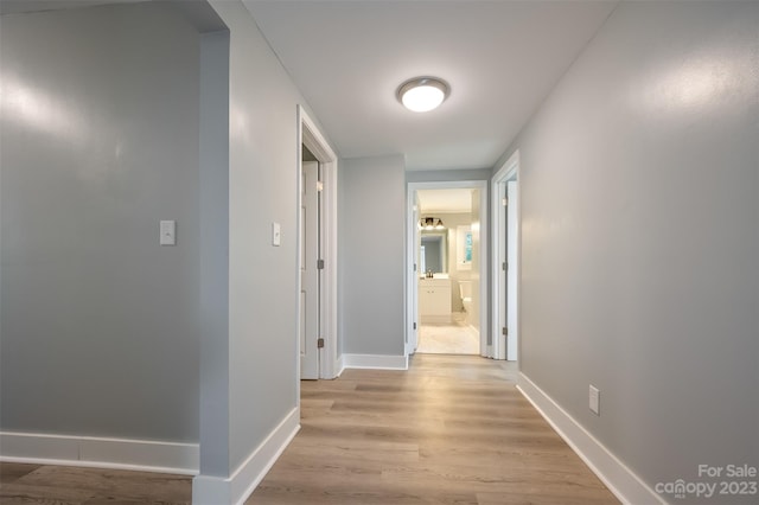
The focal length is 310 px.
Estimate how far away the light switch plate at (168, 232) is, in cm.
149.0
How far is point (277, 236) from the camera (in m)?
1.658
